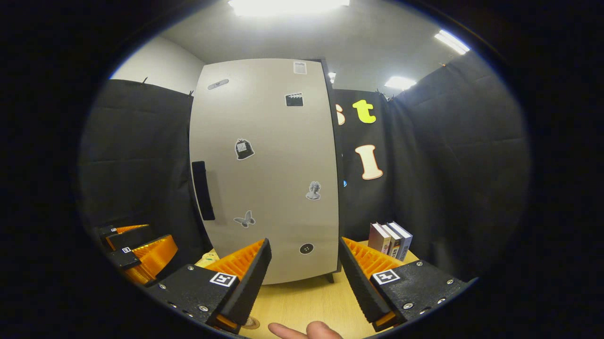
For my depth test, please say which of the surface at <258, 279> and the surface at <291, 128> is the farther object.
the surface at <291, 128>
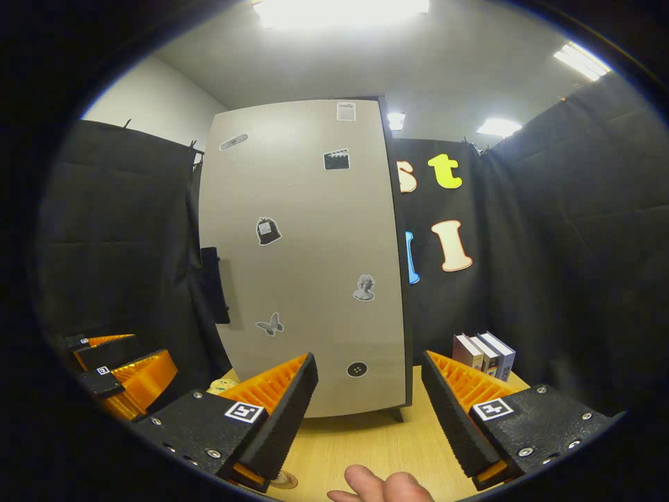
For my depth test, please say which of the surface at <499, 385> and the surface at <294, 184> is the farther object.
the surface at <294, 184>
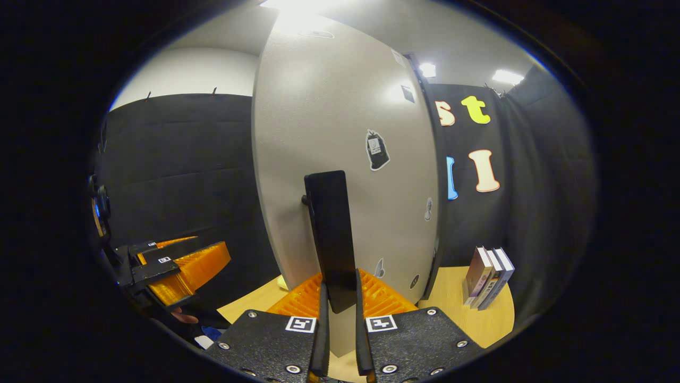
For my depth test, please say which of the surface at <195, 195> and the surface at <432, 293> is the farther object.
the surface at <195, 195>
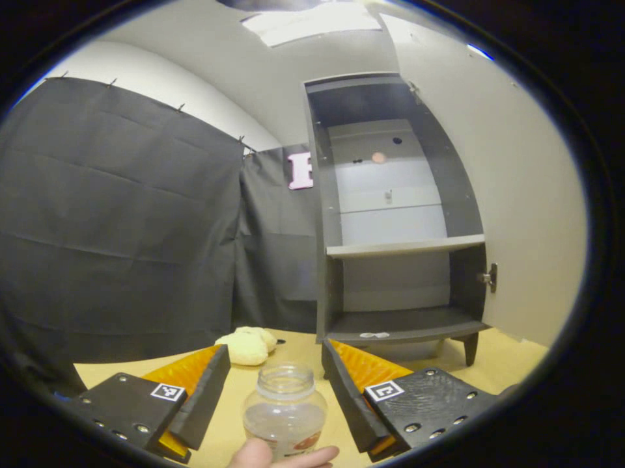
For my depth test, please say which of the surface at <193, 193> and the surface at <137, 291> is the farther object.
the surface at <193, 193>
